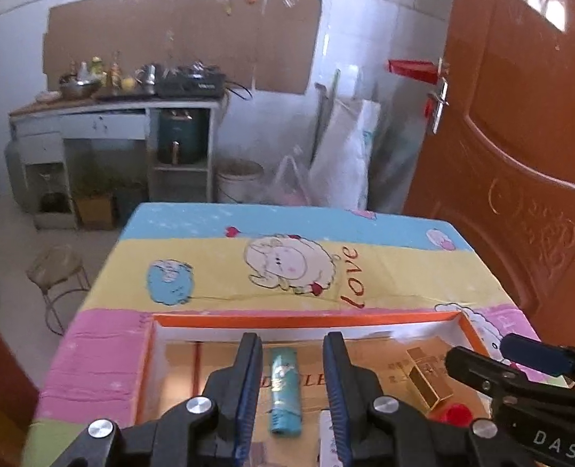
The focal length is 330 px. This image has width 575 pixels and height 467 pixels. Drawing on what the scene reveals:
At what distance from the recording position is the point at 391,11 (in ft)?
5.459

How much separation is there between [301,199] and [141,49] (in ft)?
4.521

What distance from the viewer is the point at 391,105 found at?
1.860 meters

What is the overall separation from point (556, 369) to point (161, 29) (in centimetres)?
215.6

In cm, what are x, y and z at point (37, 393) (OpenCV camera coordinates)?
(-21.0, 12.7, 18.7)

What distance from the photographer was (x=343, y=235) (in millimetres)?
457

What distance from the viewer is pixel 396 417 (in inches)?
2.69

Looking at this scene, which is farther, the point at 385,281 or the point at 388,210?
the point at 388,210

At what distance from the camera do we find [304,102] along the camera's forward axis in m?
1.911

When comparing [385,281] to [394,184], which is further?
[394,184]

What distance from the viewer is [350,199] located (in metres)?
1.478

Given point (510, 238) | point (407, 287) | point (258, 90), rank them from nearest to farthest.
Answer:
1. point (407, 287)
2. point (510, 238)
3. point (258, 90)

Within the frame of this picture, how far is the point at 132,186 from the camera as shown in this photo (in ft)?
5.625

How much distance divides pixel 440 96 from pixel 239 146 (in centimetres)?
135.9

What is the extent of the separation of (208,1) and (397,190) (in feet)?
5.022

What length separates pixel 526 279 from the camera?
573 mm

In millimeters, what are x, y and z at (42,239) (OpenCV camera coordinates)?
(-1424, 3, 1519)

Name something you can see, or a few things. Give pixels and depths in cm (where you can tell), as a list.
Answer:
- stool [58,275]: 98.2 cm
- teal lighter [286,392]: 22.0 cm
- red cap [454,416]
- orange-rimmed cardboard tray [298,319]: 26.8 cm
- gold box [429,379]: 23.5 cm
